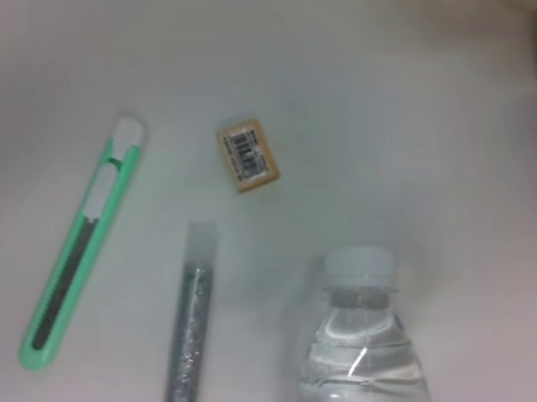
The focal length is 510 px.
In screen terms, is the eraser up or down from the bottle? Up
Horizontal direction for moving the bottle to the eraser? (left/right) Left
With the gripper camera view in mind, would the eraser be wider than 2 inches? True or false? False
